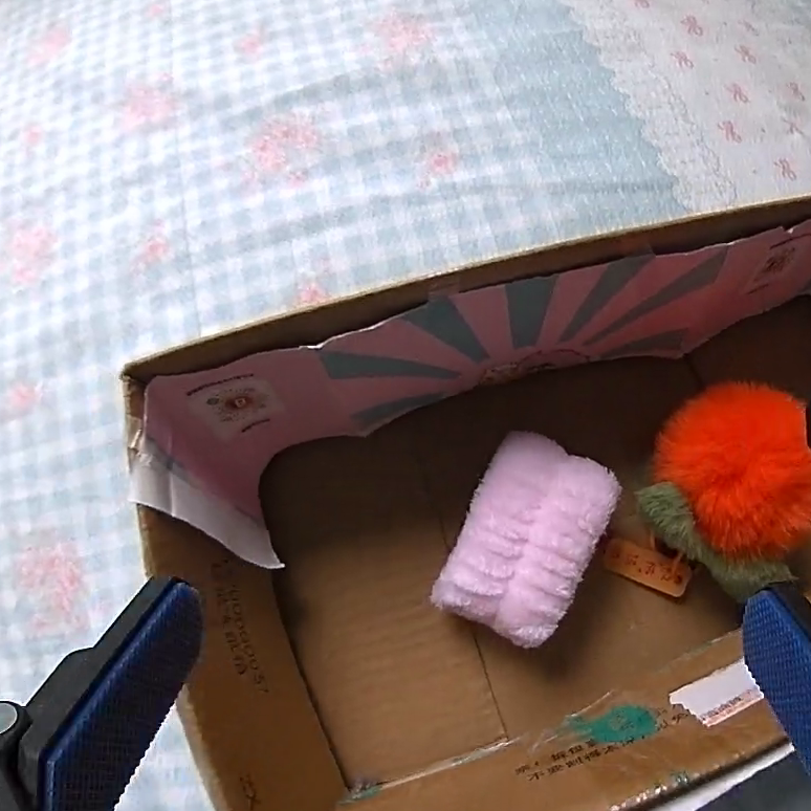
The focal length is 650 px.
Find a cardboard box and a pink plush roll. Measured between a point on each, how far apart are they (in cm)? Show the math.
Cardboard box: at (367, 736), depth ≈ 24.4 cm
Pink plush roll: at (541, 508), depth ≈ 23.9 cm
Difference in the image plane ≈ 12.3 cm
Depth difference = 24.4 - 23.9 = 0.5 cm
Distance = sqrt(difference in the image plane^2 + depth difference^2) = sqrt(12.3^2 + 0.5^2) = 12.3 cm
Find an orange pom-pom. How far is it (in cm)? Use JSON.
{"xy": [733, 446], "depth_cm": 22.8}
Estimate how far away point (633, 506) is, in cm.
27.8
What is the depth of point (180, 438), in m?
0.208
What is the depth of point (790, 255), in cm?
24.9
